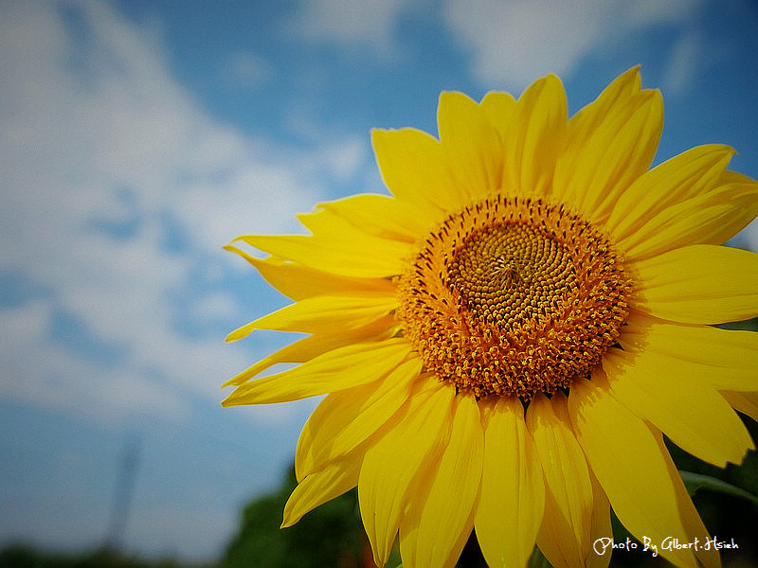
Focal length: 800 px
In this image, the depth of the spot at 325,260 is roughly 308mm.
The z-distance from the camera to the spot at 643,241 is 285mm.
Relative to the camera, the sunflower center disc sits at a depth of 282mm.
